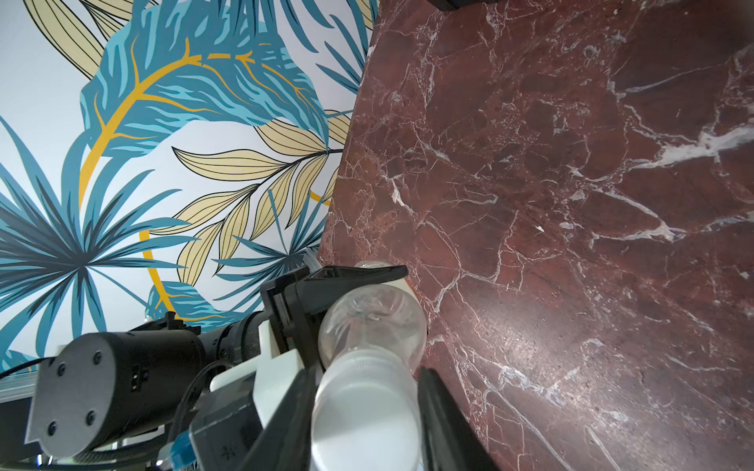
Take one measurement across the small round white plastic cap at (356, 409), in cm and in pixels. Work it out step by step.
True size: about 3.3 cm
Edge pixels: (313, 409), (418, 409)
Size in pixels = 418 - 313 = 105 px
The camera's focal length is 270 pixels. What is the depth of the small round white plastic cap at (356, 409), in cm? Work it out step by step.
Depth = focal length * true size / size in pixels = 270 * 3.3 / 105 = 8.5 cm
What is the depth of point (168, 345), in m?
0.171
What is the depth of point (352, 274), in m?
0.200
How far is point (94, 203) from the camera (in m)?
0.479
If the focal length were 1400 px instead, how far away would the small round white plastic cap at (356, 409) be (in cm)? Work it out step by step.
Depth = focal length * true size / size in pixels = 1400 * 3.3 / 105 = 44.0 cm
